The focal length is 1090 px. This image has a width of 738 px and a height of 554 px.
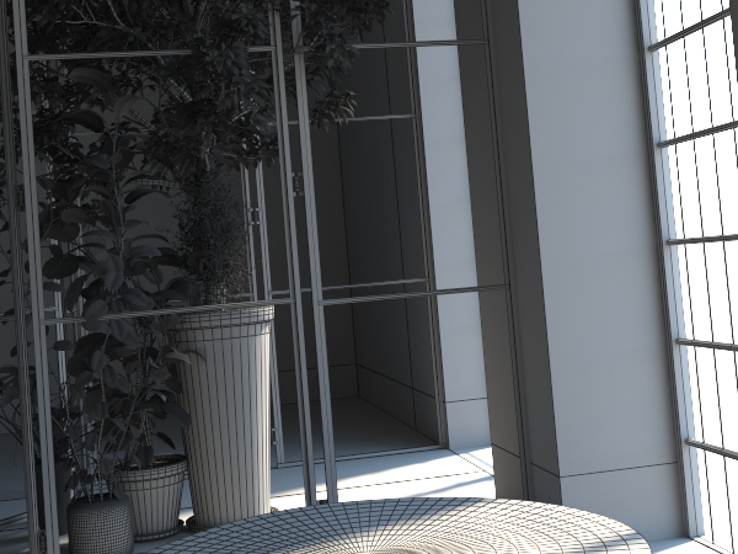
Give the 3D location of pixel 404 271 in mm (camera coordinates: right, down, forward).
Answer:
(266, -44, 8262)

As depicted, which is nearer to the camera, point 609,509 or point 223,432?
point 609,509

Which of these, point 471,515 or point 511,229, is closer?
point 471,515

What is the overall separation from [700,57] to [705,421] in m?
1.48

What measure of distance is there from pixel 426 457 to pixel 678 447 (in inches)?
104

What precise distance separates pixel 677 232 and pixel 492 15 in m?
1.31

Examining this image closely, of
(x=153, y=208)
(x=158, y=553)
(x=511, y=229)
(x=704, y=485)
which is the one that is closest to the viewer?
(x=158, y=553)

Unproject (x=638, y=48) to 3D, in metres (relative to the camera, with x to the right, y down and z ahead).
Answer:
(1.18, -1.00, 4.69)

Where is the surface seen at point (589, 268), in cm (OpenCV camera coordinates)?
(94, -3, 465)

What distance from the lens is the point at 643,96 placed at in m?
4.69

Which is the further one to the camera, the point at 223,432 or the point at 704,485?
the point at 223,432

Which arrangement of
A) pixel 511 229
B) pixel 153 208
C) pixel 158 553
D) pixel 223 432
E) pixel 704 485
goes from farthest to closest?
1. pixel 153 208
2. pixel 223 432
3. pixel 511 229
4. pixel 704 485
5. pixel 158 553

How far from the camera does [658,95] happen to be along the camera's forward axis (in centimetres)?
462

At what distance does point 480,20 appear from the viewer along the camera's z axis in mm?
5145

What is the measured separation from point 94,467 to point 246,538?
11.5ft

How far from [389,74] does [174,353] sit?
3.70m

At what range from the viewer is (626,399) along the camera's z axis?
4.68 meters

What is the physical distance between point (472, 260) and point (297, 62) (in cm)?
288

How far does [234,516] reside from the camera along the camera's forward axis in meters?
5.52

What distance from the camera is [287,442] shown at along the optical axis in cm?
823

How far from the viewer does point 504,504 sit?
3932mm

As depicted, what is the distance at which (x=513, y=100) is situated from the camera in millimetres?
4770

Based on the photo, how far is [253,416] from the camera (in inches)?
218
